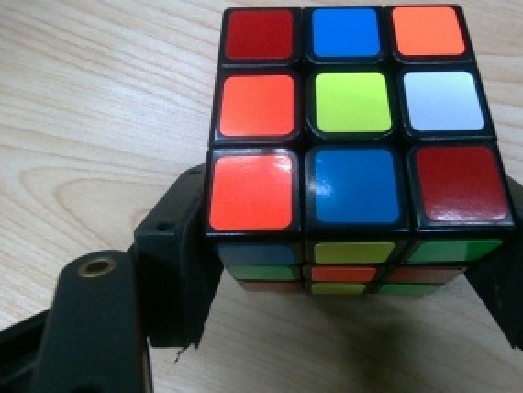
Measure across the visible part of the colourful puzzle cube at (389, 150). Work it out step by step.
Actual span ≈ 5.0 cm
Edges: (210, 150), (498, 150)
Span in the image = 498 − 210 = 288 px
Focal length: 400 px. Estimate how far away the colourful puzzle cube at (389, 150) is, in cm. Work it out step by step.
Distance = focal length × actual span / span in the image = 400 × 5.0 / 288 = 6.9 cm
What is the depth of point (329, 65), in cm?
7.6
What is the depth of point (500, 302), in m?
0.076
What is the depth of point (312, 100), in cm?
7.3
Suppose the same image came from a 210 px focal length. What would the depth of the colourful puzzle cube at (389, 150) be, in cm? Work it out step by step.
Distance = focal length × actual span / span in the image = 210 × 5.0 / 288 = 3.6 cm
